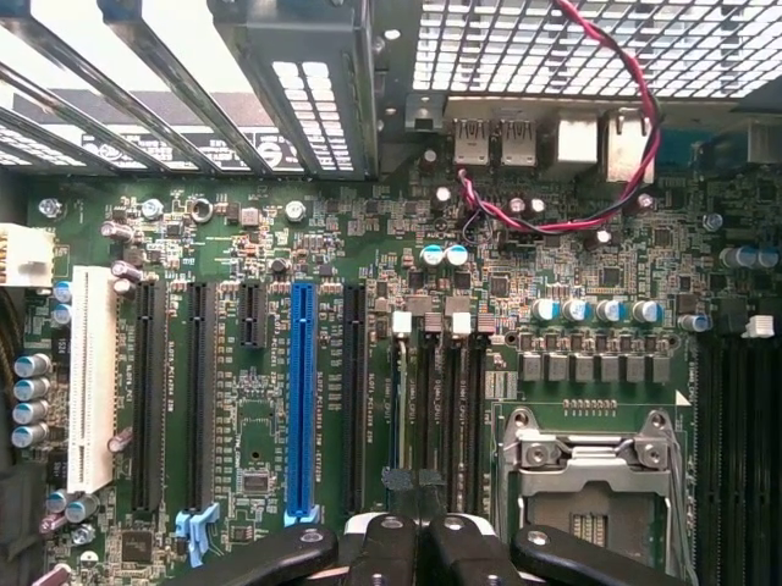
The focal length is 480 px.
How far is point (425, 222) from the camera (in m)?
0.198
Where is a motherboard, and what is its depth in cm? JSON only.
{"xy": [295, 347], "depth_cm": 18.8}
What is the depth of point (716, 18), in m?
0.117
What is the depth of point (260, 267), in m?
0.198
